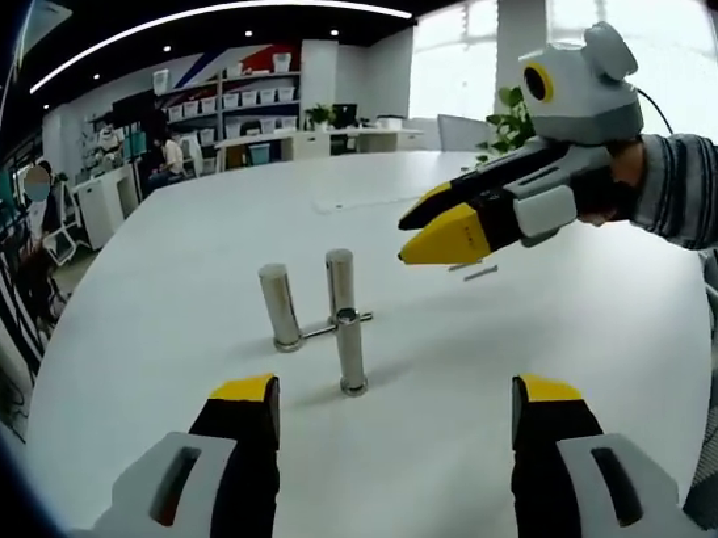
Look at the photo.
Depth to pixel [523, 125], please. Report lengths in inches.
Pixel [523, 125] has a depth from the camera of 24.8 in.
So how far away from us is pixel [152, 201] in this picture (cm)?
Pixel [152, 201] sits 63.2 cm from the camera.
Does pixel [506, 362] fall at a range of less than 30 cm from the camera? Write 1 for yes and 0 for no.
1
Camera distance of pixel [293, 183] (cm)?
The distance between the lens and pixel [293, 183] is 65.8 cm.
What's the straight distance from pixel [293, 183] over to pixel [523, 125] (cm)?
The distance separating pixel [293, 183] and pixel [523, 125] is roughly 67.1 cm.
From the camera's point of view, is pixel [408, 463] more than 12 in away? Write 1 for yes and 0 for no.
0
